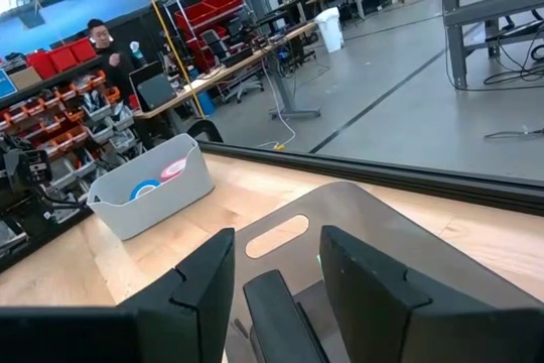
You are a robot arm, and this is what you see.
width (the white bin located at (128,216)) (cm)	18
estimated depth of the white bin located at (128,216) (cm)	50
